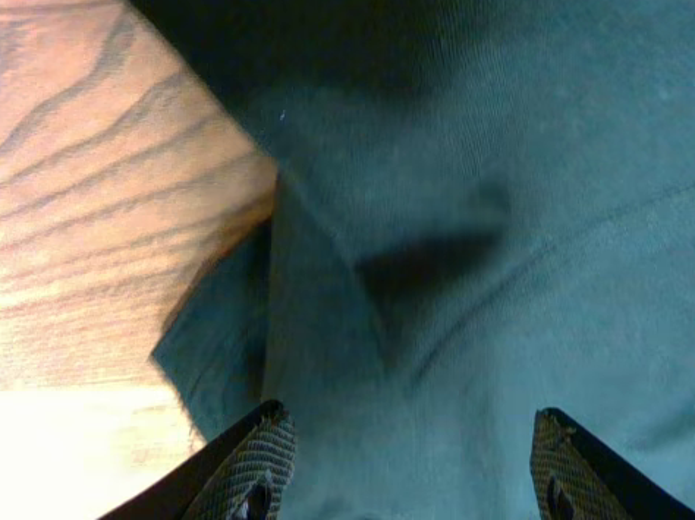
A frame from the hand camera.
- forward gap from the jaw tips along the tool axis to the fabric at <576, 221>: 6.5 centimeters
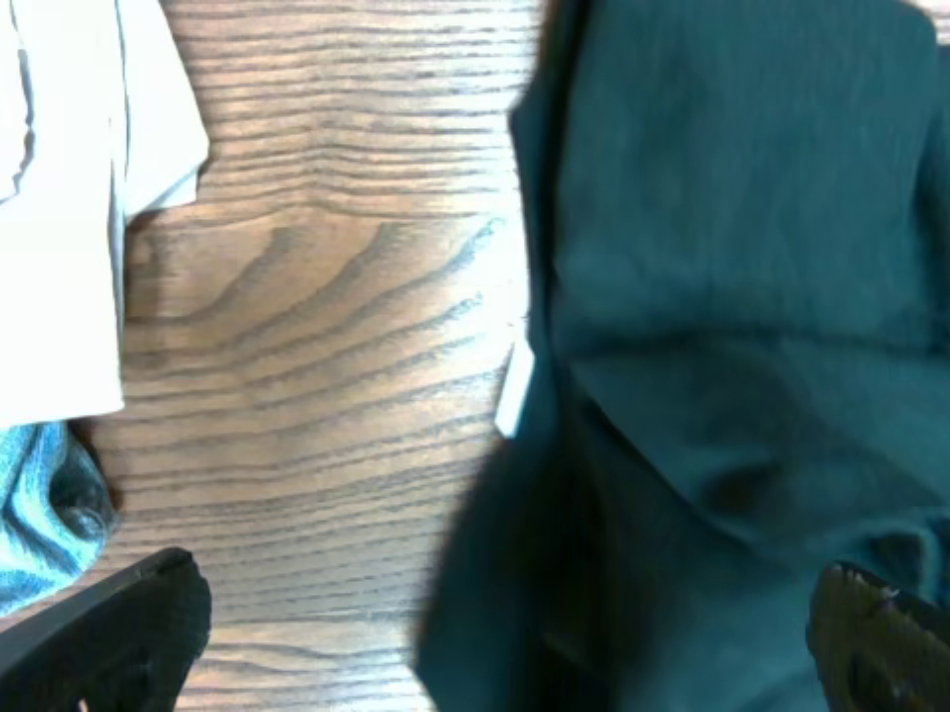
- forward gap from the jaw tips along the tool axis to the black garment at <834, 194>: 12.2 centimeters
